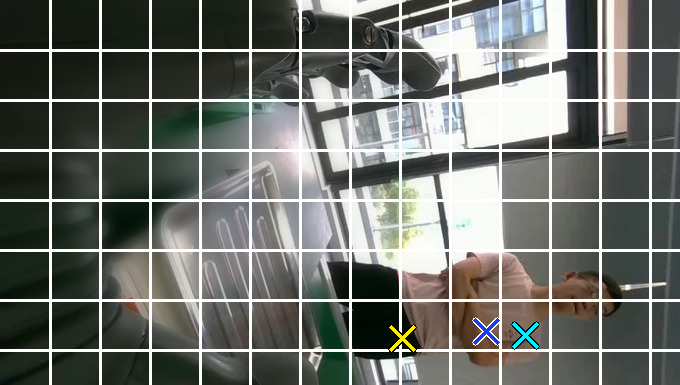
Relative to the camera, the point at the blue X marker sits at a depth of 139 centimeters.
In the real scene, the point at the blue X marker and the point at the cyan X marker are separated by 15 centimeters, point to point.
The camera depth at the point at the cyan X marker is 137 centimeters.
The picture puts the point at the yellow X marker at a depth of 151 centimeters.
